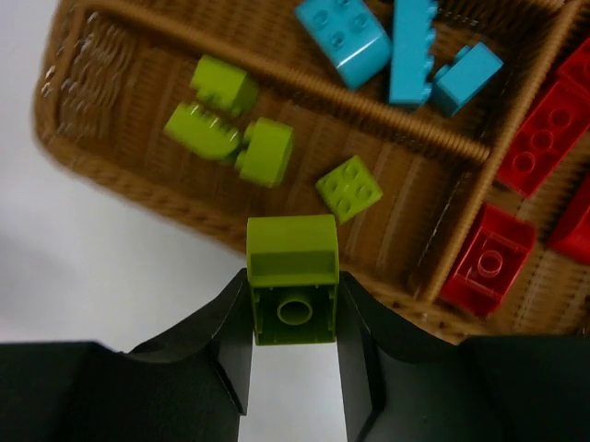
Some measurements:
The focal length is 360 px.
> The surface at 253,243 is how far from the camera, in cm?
12.9
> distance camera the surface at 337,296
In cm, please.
12.8
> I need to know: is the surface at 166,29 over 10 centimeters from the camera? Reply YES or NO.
YES
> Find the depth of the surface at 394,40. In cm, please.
21.8
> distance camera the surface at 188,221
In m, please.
0.217
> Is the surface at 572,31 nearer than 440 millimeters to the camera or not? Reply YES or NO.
YES
